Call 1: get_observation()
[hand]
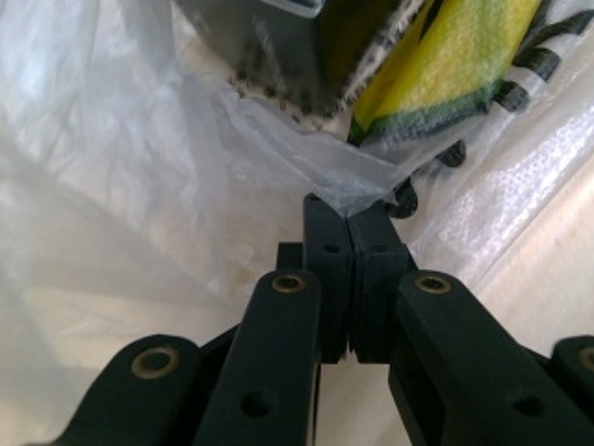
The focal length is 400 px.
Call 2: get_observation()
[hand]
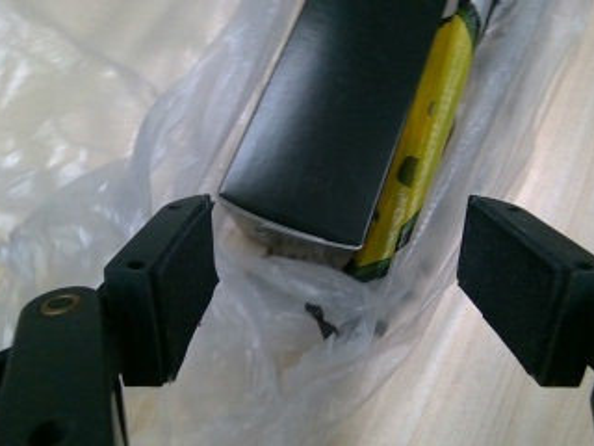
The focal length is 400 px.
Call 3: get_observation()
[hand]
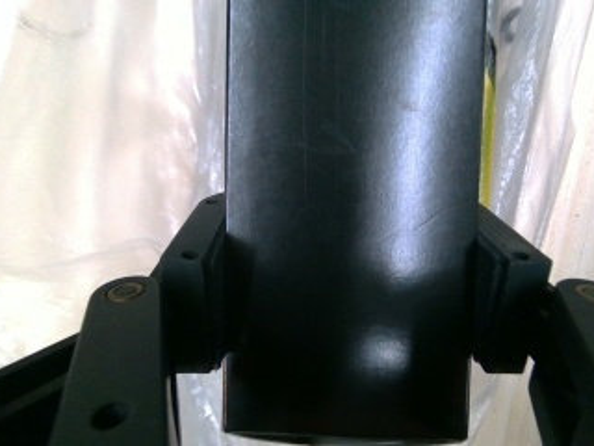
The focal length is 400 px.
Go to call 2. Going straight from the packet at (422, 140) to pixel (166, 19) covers 15.1 cm.
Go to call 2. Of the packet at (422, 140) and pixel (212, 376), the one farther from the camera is pixel (212, 376).
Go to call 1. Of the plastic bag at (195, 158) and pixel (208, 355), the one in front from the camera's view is pixel (208, 355).
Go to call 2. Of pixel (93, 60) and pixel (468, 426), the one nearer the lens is pixel (468, 426).
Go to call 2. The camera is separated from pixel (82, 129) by 19.4 cm.
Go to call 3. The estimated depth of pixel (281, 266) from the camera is 8.6 cm.
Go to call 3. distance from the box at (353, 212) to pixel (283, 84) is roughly 3.1 cm
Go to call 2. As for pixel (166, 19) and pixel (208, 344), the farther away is pixel (166, 19).
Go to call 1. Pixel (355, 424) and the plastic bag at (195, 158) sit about 8.3 cm from each other.
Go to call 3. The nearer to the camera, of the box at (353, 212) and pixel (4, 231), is the box at (353, 212).
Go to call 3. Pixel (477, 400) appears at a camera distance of 17.0 cm.
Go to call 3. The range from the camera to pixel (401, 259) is 8.4 cm.
